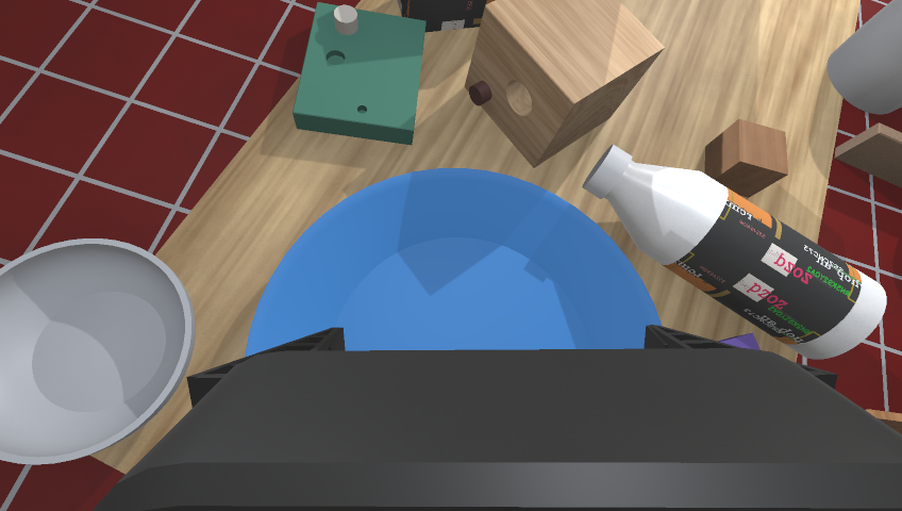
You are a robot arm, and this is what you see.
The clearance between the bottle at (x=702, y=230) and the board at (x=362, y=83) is 10.7 cm.
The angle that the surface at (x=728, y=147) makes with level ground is 90 degrees.
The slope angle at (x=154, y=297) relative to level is 31 degrees.
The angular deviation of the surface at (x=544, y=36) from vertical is 90 degrees.
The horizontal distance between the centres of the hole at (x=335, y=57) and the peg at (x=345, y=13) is 2.6 cm.
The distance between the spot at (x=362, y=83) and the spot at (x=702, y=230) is 21.3 cm.
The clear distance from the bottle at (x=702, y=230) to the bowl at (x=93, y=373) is 21.9 cm.
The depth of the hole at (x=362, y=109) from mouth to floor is 0.5 cm.
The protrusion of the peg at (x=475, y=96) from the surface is 0.8 cm.
